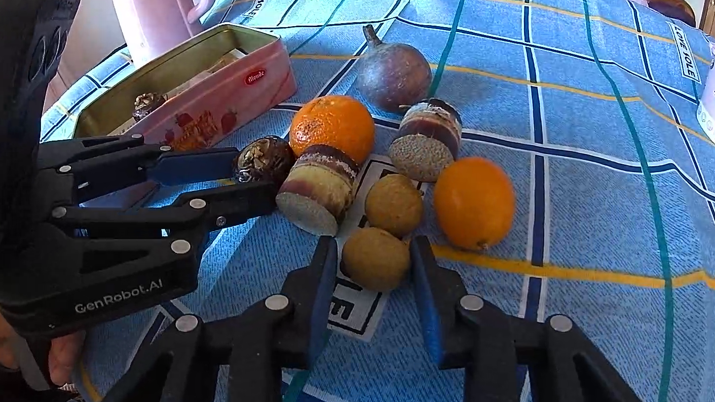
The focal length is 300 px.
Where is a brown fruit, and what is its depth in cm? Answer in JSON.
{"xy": [392, 205], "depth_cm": 12.2}
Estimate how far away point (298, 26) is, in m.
0.346
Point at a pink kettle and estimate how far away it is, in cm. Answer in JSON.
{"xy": [157, 10], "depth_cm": 32.6}
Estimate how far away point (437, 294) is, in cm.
8.0
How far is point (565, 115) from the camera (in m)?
0.176
